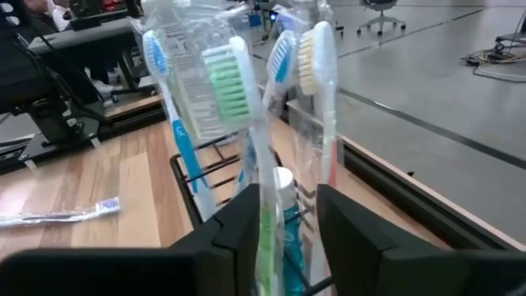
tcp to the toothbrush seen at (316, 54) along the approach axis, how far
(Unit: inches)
1.2 inches
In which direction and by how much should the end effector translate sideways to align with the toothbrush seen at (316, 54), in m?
0.013 meters right
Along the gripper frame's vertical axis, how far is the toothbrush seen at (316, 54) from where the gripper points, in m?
0.053 meters up
